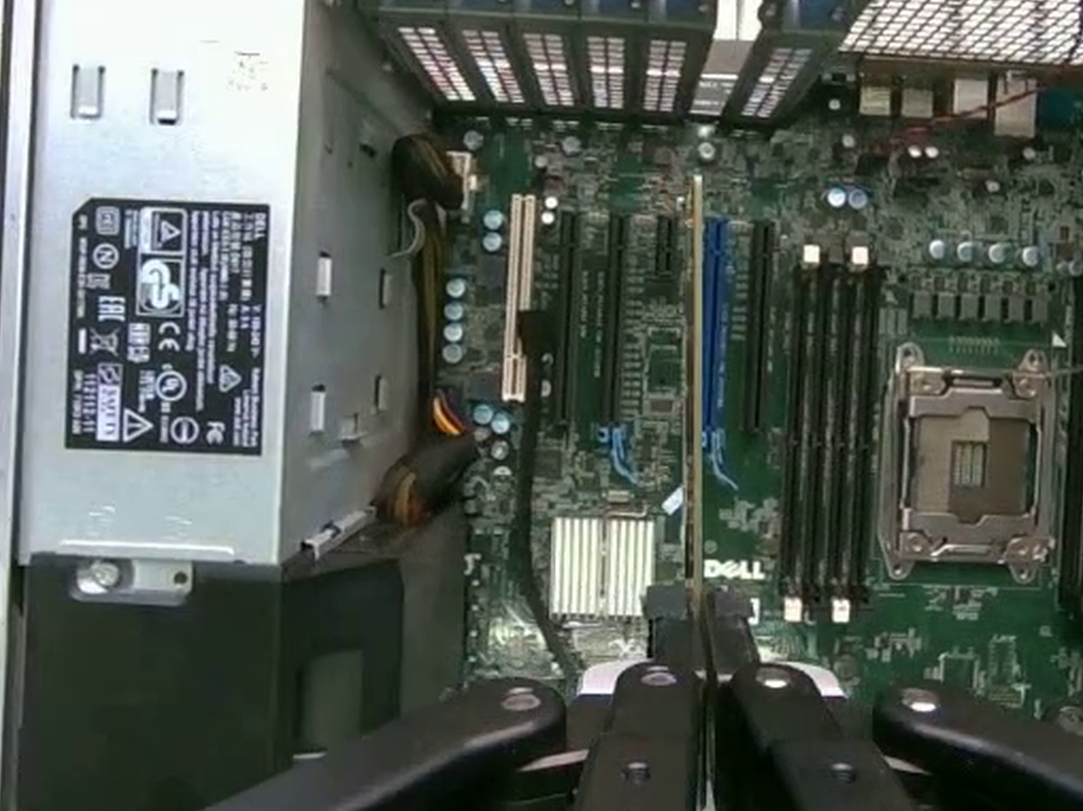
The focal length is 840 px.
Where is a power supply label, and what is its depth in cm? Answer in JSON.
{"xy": [167, 326], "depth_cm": 21.2}
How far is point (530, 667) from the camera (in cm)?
36.0
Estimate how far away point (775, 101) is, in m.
0.327
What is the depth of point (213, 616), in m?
0.212
